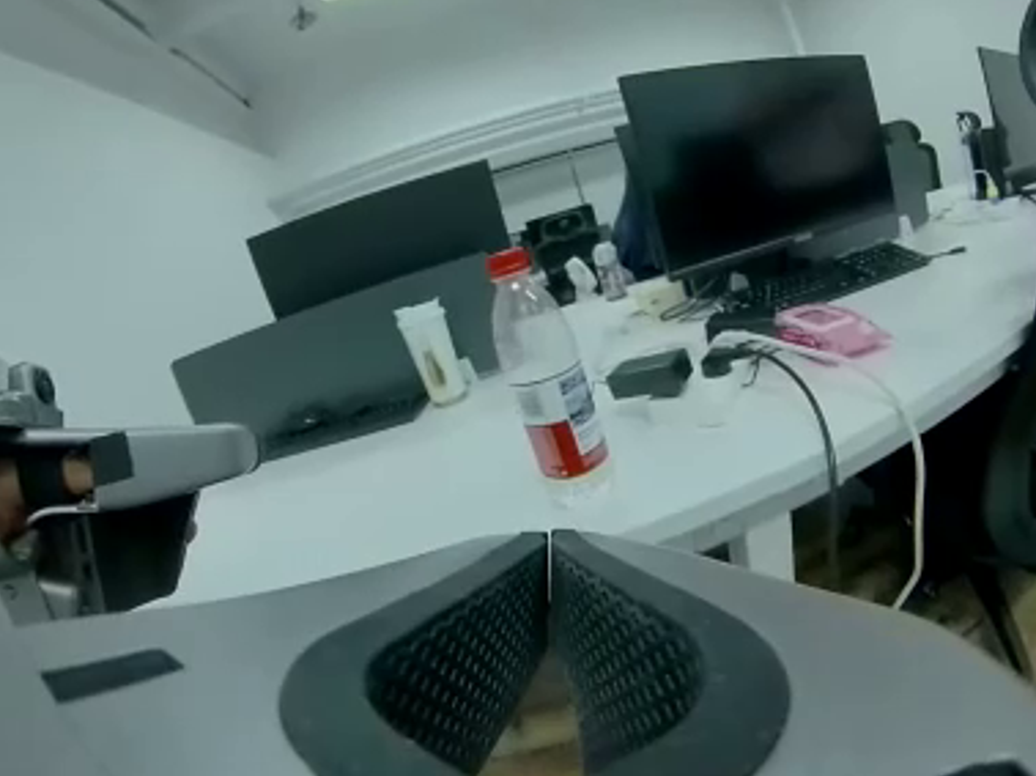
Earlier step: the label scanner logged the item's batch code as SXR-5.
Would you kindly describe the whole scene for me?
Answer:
A closed gripper with dark textured pads is in front of a white desk in an office-like room. On the desk are a clear bottle with a red cap, a white container, a black keyboard, a pink item and some cables. Dark monitors stand around the desk, and the walls behind are pale.
I'd like the distance from the camera to the bottle at (549, 368).
Answer:
317 millimetres
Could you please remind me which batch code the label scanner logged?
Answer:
SXR-5
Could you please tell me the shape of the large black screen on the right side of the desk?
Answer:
Roughly rectangular
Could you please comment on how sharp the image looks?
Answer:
The image is rather soft, with fine details such as small print hard to read.
